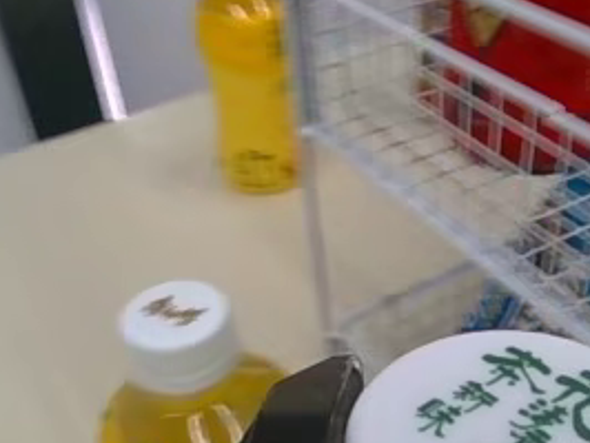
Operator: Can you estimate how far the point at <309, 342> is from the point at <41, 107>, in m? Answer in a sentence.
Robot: Between the point at <41, 107> and the point at <309, 342>, the distance is 0.449 m.
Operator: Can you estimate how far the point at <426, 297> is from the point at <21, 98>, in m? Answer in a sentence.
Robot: Between the point at <21, 98> and the point at <426, 297>, the distance is 0.488 m.
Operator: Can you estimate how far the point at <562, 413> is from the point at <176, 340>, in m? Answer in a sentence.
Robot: Between the point at <176, 340> and the point at <562, 413>, the distance is 0.154 m.
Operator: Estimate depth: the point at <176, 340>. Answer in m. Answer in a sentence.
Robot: In camera coordinates, the point at <176, 340> has a depth of 0.220 m.
